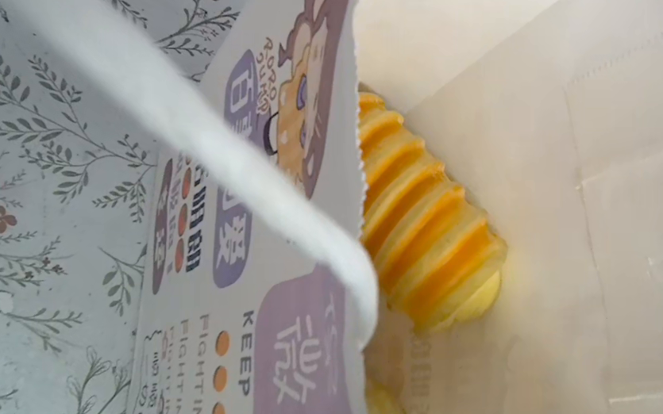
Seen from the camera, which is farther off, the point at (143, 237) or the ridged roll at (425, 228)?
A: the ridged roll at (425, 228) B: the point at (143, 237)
B: the point at (143, 237)
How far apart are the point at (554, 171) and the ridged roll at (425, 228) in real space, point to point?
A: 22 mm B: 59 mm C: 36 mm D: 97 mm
B: 59 mm
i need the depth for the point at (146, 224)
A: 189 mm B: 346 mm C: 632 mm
B: 346 mm
